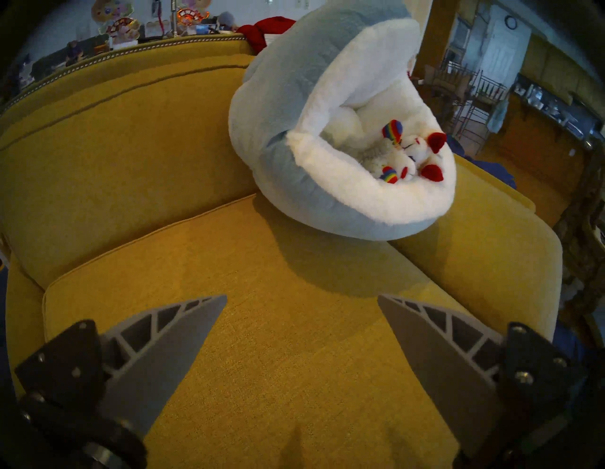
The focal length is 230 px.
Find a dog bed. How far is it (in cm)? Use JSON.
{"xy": [278, 130], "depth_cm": 21.8}
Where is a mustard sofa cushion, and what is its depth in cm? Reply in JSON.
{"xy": [278, 376], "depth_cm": 24.2}
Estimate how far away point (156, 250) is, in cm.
33.6
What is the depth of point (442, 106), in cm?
319.3
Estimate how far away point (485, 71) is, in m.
3.391
